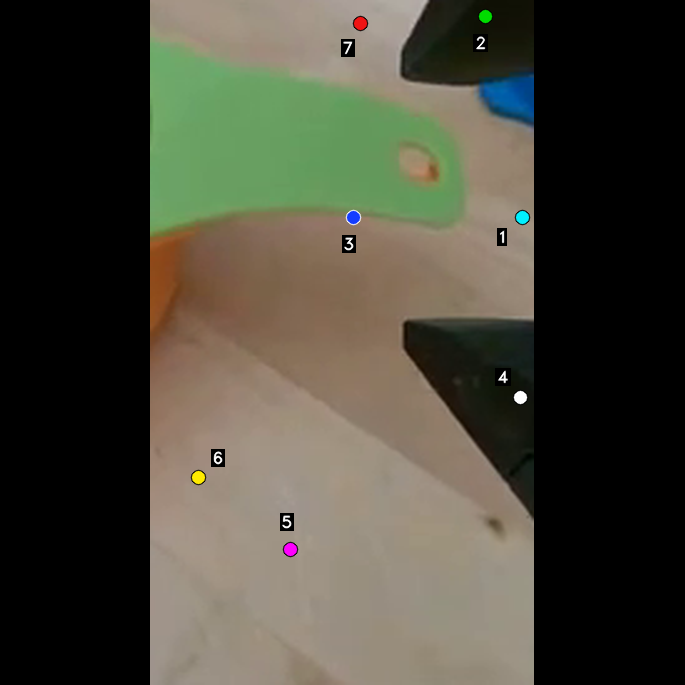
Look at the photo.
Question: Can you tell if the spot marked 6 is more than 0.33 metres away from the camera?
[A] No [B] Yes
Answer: A

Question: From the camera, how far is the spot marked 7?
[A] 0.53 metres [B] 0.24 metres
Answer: B

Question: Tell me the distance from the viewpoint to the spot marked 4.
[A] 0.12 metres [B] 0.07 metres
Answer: B

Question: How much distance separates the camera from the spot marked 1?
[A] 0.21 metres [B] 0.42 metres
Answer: A

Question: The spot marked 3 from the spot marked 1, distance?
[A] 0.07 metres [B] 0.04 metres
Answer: B

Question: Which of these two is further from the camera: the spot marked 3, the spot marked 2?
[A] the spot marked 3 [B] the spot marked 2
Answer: A

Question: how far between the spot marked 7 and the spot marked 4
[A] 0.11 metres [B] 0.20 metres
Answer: B

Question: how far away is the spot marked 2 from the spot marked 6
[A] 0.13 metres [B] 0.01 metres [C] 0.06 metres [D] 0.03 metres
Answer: A

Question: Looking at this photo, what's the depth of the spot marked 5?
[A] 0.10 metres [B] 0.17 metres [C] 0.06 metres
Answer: B

